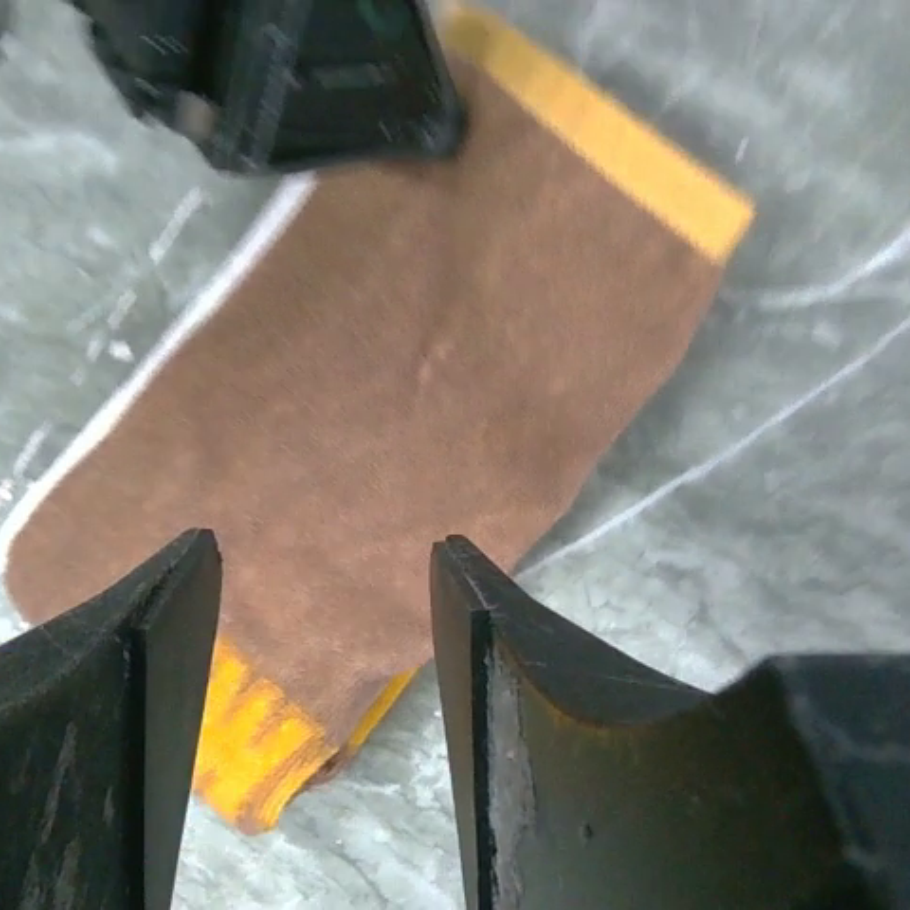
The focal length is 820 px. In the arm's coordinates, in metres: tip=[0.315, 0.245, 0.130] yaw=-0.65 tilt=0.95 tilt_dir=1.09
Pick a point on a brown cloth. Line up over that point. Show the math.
Brown cloth: at (387, 408)
Going straight down, the gripper lands at: (413, 534)
Error right in the picture ≈ -0.008 m
Error up in the picture ≈ 0.038 m
Picture right, in the arm's axes = (cos(yaw), sin(yaw)) = (cos(-0.65), sin(-0.65)) = (0.796, -0.605)
Picture up, in the arm's axes = (-sin(yaw), cos(yaw)) = (0.605, 0.796)
Move = error right × picture right + error up × picture up = -0.008 × (0.796, -0.605) + 0.038 × (0.605, 0.796) = (0.017, 0.035) m
Target = tip + move = (0.315, 0.245) + (0.017, 0.035) = (0.332, 0.280) m
Length of the move = √(0.017² + 0.035²) = 0.039 m
Lined up before moving (within 0.02 m)? 0.039 ≥ 0.02, so no
